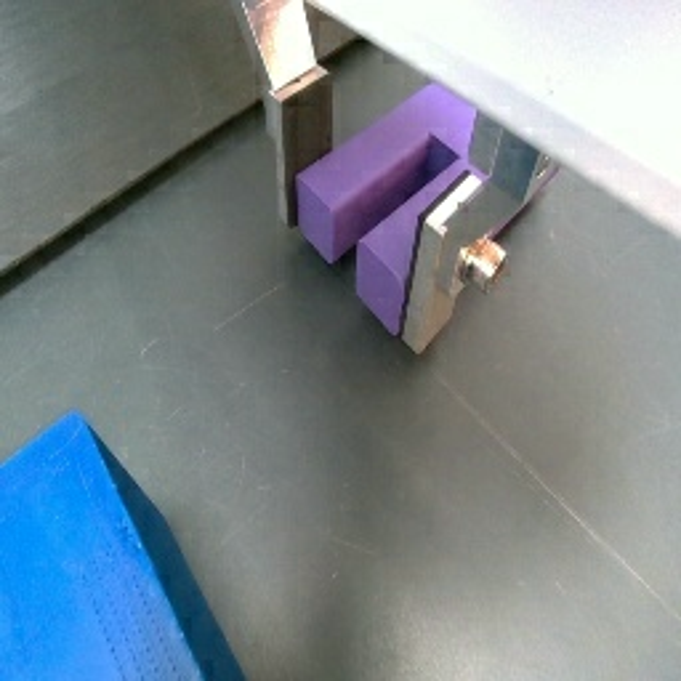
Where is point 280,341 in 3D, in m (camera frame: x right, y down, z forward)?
(-0.018, 0.000, 0.148)

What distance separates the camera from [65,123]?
159 mm

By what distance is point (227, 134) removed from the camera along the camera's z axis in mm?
200

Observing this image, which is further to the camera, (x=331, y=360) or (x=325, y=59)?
(x=325, y=59)

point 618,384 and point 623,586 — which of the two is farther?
point 618,384

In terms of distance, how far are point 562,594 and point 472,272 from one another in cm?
7.1

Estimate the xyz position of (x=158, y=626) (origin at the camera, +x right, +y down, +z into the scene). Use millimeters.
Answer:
(-27, 33, 64)

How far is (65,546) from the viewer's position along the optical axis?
0.069m

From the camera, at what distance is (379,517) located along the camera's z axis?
0.122 metres

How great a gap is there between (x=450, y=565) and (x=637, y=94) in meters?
0.095

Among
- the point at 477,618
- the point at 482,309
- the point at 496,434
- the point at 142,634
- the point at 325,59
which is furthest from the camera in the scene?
the point at 325,59

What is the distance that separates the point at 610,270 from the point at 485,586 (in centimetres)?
11.2

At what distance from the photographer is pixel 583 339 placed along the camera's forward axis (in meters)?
0.150

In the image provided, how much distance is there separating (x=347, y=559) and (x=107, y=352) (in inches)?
3.86

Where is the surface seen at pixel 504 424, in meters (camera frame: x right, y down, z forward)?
(0.056, 0.020, 0.135)

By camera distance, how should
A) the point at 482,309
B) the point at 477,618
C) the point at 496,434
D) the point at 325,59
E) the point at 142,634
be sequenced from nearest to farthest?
the point at 142,634 → the point at 477,618 → the point at 496,434 → the point at 482,309 → the point at 325,59

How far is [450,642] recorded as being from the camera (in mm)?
108

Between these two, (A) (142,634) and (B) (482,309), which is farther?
(B) (482,309)

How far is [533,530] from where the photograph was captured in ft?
0.394

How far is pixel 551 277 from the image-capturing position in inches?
6.41

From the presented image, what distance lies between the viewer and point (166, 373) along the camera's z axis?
0.466ft

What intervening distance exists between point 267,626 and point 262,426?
0.144 feet
